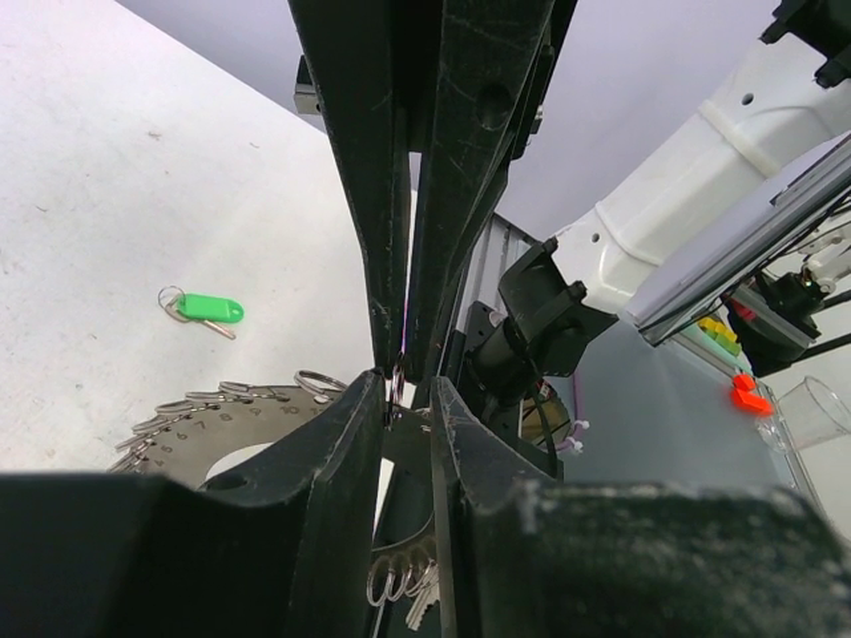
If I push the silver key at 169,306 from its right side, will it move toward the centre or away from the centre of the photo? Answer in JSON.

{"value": "away from the centre"}

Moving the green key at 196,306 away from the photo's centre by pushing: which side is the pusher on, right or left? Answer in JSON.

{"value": "right"}

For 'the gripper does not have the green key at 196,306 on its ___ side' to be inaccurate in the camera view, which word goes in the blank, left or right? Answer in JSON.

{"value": "left"}

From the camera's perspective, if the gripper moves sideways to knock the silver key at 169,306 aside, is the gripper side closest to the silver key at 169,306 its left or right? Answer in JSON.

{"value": "left"}

